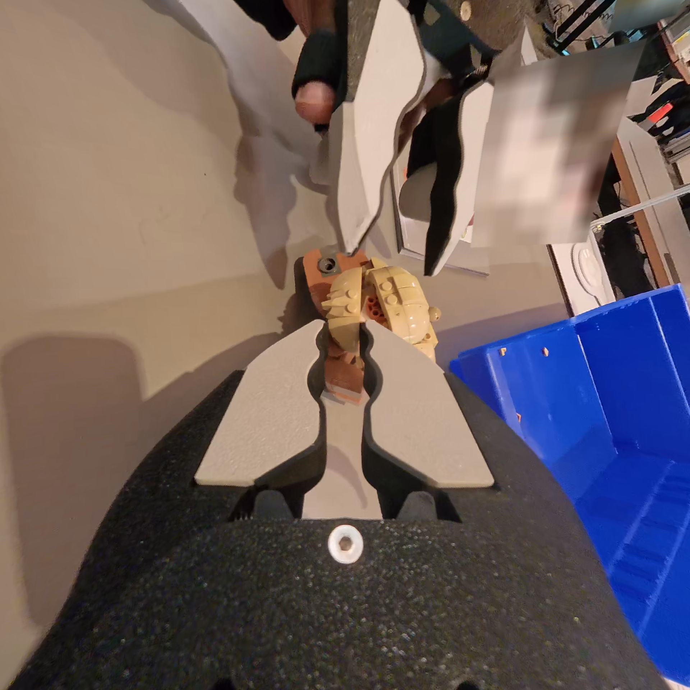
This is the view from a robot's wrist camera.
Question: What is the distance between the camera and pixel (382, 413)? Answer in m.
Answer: Its depth is about 0.080 m.

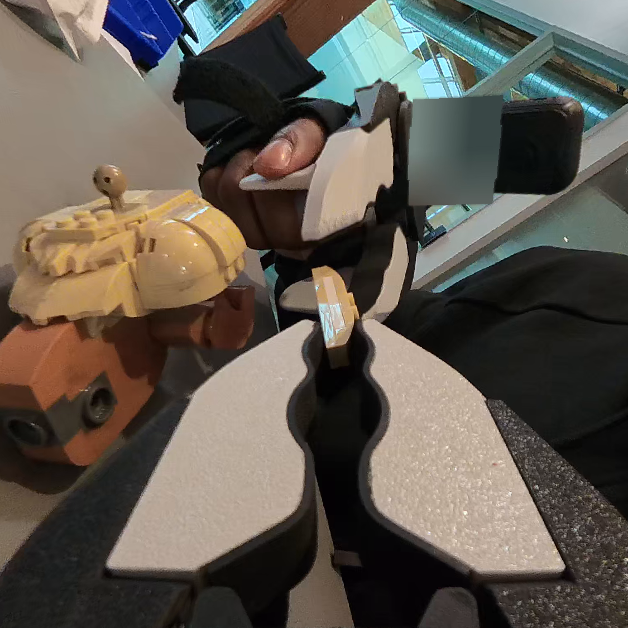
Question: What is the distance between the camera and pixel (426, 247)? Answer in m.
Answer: Its depth is about 2.517 m.

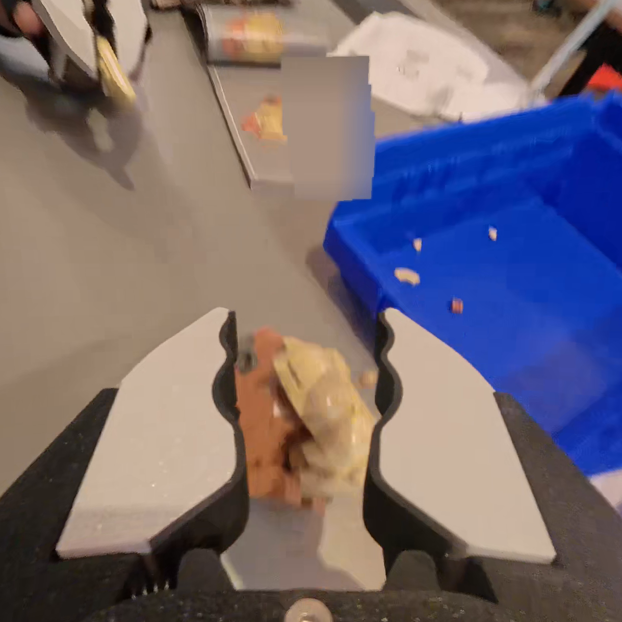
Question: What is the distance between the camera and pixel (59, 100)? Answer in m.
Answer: Its depth is about 0.370 m.

